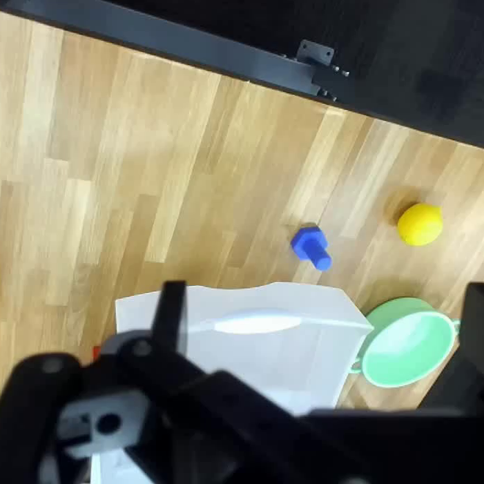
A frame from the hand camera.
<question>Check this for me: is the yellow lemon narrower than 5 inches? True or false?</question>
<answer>true</answer>
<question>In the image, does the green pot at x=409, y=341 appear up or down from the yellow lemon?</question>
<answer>down</answer>
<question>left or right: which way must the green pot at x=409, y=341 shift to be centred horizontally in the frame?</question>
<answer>left</answer>
